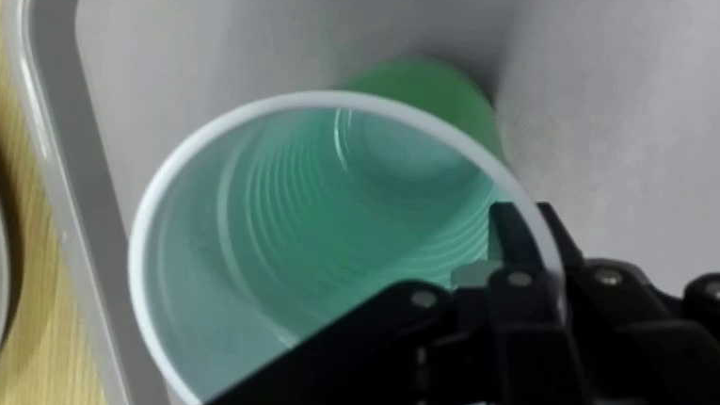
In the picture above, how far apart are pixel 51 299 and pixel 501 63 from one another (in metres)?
0.226

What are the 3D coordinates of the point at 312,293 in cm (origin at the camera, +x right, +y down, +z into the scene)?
(-1.4, 2.7, 20.7)

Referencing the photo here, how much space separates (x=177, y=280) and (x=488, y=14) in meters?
0.144

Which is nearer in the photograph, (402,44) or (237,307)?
(237,307)

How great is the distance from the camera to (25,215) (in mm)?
307

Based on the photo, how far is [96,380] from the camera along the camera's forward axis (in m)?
0.334

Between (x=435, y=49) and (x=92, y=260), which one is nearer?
(x=435, y=49)

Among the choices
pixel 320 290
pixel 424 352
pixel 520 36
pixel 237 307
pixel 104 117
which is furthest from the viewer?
pixel 104 117

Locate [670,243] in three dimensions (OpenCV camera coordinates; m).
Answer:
(0.120, 0.016, 0.260)

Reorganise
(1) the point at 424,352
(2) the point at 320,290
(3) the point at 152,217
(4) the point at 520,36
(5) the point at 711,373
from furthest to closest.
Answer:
1. (4) the point at 520,36
2. (2) the point at 320,290
3. (3) the point at 152,217
4. (1) the point at 424,352
5. (5) the point at 711,373

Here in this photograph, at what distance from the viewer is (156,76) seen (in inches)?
10.66

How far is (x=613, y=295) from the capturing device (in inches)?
4.61

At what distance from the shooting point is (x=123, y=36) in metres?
0.267

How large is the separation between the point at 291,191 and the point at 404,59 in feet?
0.229

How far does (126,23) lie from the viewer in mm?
265

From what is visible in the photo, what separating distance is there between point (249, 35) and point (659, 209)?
6.64 inches

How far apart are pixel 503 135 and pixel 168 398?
197mm

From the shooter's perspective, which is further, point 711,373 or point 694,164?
point 694,164

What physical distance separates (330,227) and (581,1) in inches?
4.62

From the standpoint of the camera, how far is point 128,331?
12.13 inches

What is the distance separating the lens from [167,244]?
0.164 m

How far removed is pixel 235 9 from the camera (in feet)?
0.841

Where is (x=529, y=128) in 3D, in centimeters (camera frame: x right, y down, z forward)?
(6.4, -2.8, 25.3)
